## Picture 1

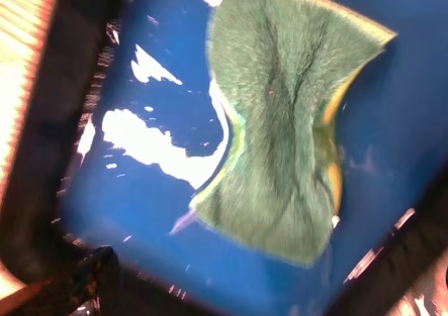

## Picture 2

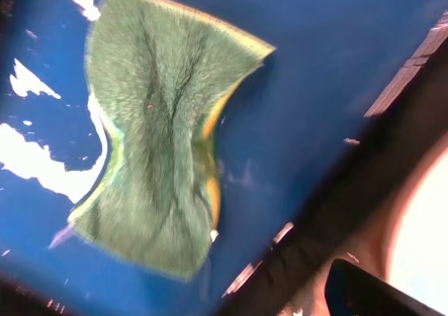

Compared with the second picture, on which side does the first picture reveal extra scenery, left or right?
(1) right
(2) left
2
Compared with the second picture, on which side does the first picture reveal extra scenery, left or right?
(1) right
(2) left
2
